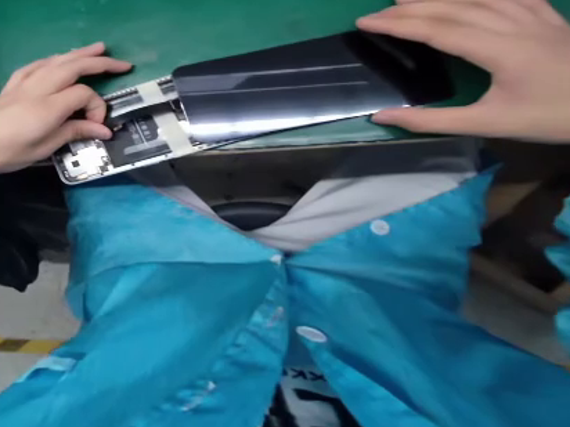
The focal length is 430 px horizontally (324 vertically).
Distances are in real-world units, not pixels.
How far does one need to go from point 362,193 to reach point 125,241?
0.943ft

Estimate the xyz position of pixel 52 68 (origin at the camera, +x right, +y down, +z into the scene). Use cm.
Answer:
(-14.7, -12.6, 24.7)

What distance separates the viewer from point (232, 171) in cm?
102.2

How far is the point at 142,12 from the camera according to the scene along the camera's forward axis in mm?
286

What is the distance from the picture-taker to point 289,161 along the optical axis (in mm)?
1033

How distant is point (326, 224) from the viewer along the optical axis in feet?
1.81

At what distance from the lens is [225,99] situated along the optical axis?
1306 millimetres

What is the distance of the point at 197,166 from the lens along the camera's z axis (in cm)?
100.3

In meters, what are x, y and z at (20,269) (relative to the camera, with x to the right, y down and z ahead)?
(-0.324, 0.110, 0.513)

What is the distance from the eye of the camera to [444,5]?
0.28m

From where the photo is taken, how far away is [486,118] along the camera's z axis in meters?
0.29

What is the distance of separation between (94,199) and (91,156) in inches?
9.80

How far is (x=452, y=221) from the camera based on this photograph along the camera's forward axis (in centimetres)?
57.8

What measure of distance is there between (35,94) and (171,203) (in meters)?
0.29

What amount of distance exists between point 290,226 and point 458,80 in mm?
297

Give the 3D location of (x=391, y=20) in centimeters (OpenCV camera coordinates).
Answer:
(6.6, -15.5, 28.3)
